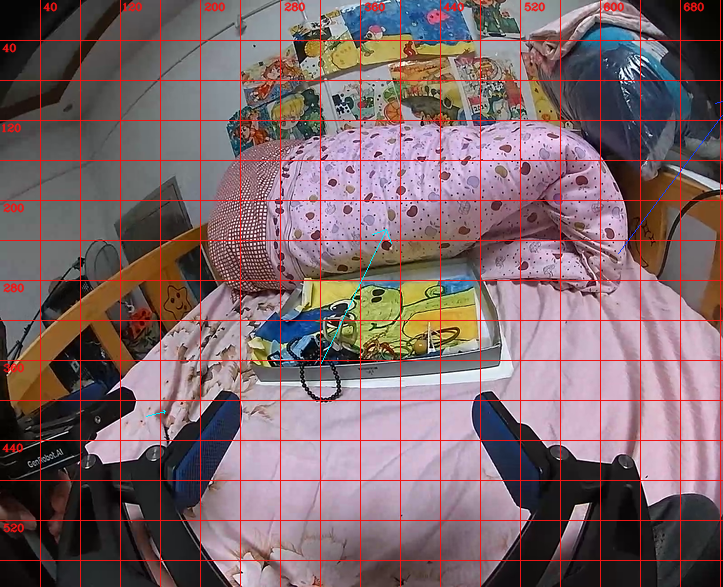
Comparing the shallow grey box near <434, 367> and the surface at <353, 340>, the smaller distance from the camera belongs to the shallow grey box near <434, 367>.
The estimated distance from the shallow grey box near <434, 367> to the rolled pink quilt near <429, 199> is 0.255 meters.
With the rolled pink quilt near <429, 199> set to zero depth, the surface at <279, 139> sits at 0.655 meters.
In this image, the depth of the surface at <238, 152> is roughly 1.113 meters.
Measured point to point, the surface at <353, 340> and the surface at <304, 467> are 0.214 meters apart.
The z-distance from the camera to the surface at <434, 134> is 0.462 meters.
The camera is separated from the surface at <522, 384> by 0.258 meters.
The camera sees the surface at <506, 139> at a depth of 0.332 meters.
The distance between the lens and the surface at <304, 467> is 0.258 meters.
